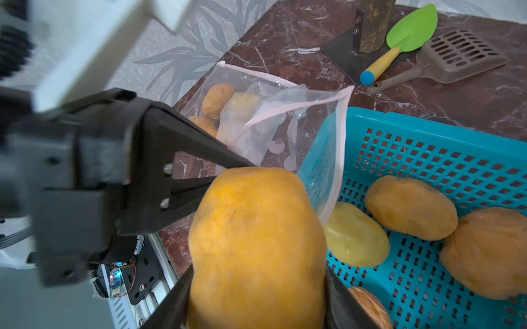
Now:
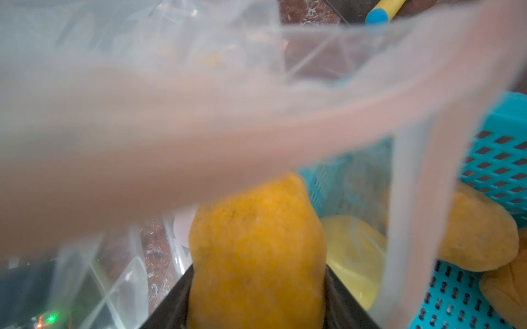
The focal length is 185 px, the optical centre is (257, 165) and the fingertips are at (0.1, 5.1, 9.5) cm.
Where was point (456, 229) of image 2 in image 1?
[410, 206]
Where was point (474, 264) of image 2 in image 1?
[425, 231]
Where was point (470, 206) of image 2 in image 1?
[419, 191]
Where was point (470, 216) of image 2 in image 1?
[419, 197]
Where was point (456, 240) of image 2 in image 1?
[411, 213]
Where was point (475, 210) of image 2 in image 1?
[422, 194]
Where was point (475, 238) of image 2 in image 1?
[423, 212]
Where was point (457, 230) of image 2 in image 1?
[411, 206]
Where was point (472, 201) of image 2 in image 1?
[421, 189]
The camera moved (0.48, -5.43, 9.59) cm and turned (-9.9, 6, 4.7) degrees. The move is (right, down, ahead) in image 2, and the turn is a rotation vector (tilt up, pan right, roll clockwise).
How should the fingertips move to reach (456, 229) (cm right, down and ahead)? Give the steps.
Same point in image 1: (410, 206)
Lens distortion: small
With the camera's turn undone = (410, 206) rotated by (9.9, -6, -4.7) degrees = (379, 161)
Parallax in x = 379 - 456 = -77 px
Pixels from centre = 379 - 257 = 122 px
Depth = (focal length * move right - pixels from centre * move ahead) / parallax = (185 * 0.48 - 122 * 9.59) / (-77) = (88.8 - 1169.98) / (-77) = -1081.18 / (-77) = 14.0 cm
Right of the camera ≈ 15.1 cm
Down from the camera ≈ 4.5 cm
Offset = (right, down, depth) - fingertips = (15.1, 4.5, 14.0) - (0.1, 5.1, 9.5) = (15.0, -0.6, 4.5) cm
Between the fingers? no
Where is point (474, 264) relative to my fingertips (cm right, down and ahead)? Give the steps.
Same point in image 1: (425, 231)
Lens distortion: small
With the camera's turn undone = (425, 231) rotated by (9.9, -6, -4.7) degrees = (390, 182)
Parallax in x = 390 - 474 = -84 px
Pixels from centre = 390 - 257 = 133 px
Depth = (focal length * move right - pixels from centre * move ahead) / parallax = (185 * 0.48 - 133 * 9.59) / (-84) = (88.8 - 1275.47) / (-84) = -1186.67 / (-84) = 14.1 cm
Right of the camera ≈ 16.6 cm
Down from the camera ≈ 7.1 cm
Offset = (right, down, depth) - fingertips = (16.6, 7.1, 14.1) - (0.1, 5.1, 9.5) = (16.5, 2.0, 4.6) cm
Between the fingers? no
